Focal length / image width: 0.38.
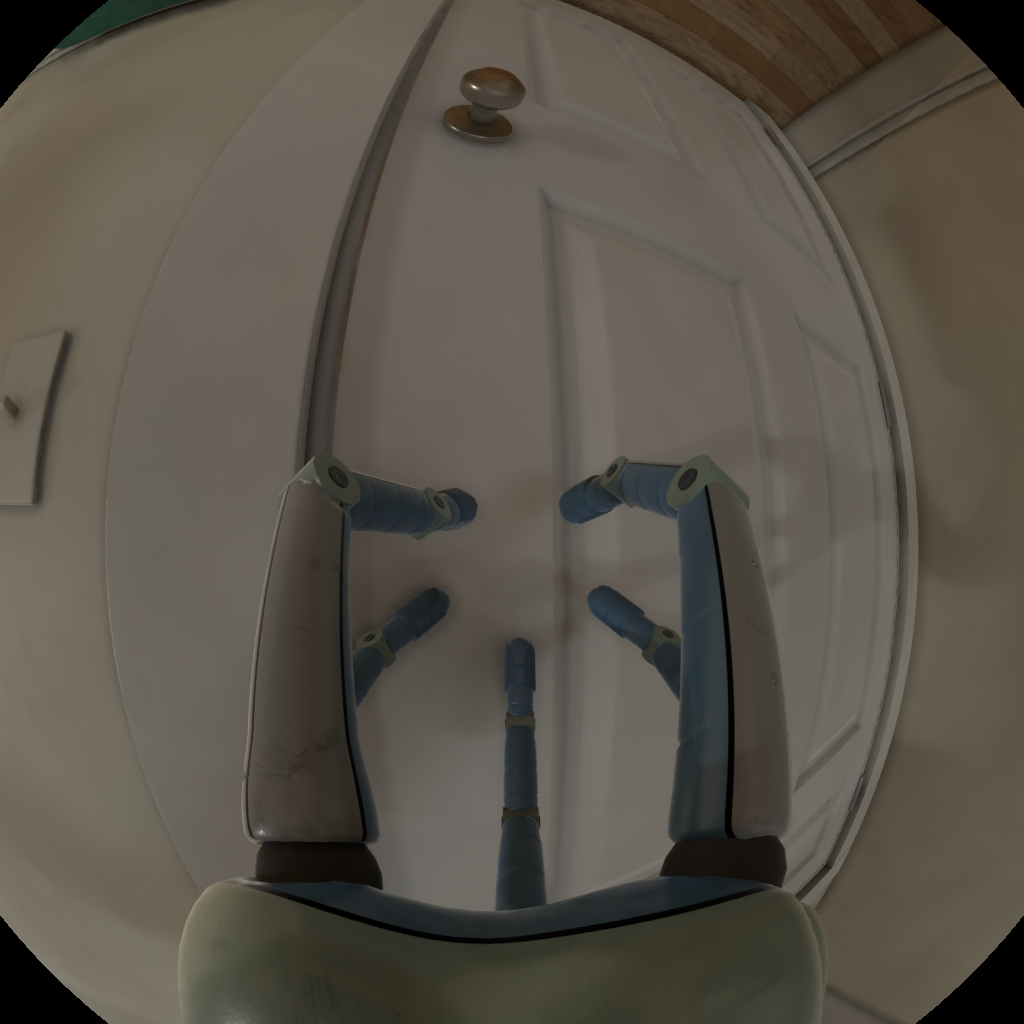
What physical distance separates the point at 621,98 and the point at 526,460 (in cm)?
56.3

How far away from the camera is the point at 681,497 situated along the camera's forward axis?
7.6cm

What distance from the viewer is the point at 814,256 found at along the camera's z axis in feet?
1.46

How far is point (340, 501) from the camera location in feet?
0.24

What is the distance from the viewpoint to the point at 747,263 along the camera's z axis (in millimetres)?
329

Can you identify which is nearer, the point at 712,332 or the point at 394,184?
the point at 394,184

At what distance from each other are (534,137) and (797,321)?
1.248 ft

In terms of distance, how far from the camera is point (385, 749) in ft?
0.57

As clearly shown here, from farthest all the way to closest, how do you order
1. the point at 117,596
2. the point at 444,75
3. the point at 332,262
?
the point at 444,75, the point at 332,262, the point at 117,596

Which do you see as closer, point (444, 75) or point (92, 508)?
point (92, 508)

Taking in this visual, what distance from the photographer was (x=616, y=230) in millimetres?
269

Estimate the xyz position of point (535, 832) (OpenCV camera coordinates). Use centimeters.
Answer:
(0.8, 11.2, 10.5)

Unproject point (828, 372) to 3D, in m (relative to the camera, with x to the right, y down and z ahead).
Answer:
(0.423, -0.187, 0.382)

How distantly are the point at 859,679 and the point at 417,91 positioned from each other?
0.91m

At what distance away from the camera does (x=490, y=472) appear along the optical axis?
0.676 ft

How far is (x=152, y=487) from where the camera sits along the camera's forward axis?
0.13 meters

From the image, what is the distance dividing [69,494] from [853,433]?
31.27 inches

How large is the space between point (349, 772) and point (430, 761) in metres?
0.18

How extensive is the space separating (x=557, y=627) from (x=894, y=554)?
2.270 feet

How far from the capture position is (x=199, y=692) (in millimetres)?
131

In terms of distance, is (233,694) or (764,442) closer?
(233,694)

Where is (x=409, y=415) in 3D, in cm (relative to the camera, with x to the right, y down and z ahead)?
(-5.3, -4.9, 19.3)

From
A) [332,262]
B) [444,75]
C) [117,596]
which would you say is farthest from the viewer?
[444,75]
